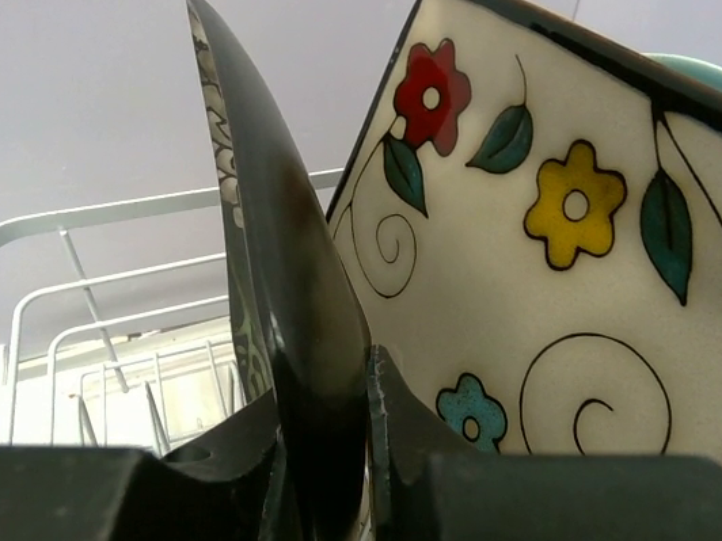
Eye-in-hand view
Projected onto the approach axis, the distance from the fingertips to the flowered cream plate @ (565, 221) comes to three centimetres.
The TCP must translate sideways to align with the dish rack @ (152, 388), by thirteen centimetres to the left.
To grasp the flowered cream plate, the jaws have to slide right.
